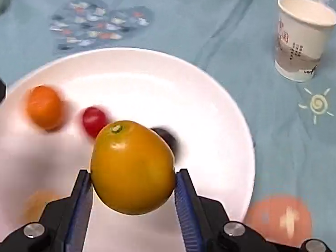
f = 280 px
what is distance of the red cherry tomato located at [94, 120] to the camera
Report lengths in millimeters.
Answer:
246 mm.
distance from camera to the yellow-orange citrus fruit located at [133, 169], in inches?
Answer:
4 in.
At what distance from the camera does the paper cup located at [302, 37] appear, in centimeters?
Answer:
24 cm.
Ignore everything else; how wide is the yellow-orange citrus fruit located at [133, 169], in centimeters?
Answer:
3 cm.
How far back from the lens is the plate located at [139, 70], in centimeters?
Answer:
29 cm.
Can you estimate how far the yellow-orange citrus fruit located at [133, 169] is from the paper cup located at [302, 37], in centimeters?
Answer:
24 cm.
